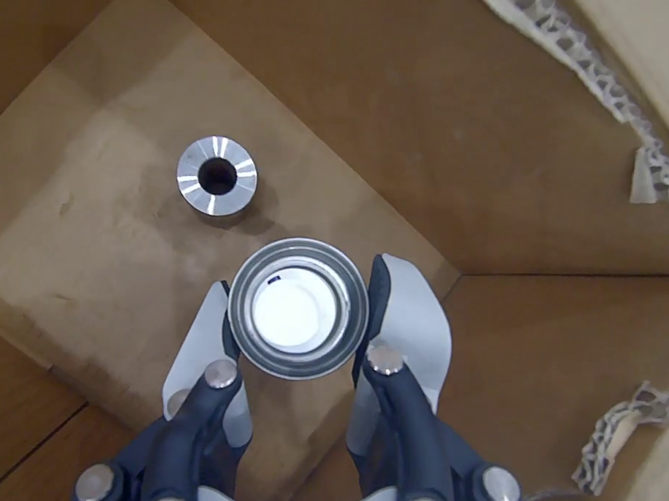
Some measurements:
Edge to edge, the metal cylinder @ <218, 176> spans 4.0 cm.
